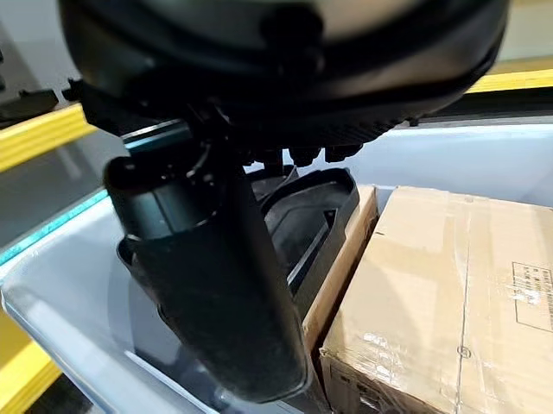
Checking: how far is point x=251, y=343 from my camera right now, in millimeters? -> About 65 mm.
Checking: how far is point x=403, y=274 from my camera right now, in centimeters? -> Somewhere near 21.2 cm.
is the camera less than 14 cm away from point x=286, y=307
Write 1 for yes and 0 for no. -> 1
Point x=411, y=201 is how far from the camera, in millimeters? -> About 282 mm.
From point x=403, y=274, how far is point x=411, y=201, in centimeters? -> I'd say 10.4 cm.
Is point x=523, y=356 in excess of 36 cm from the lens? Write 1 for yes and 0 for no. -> 0
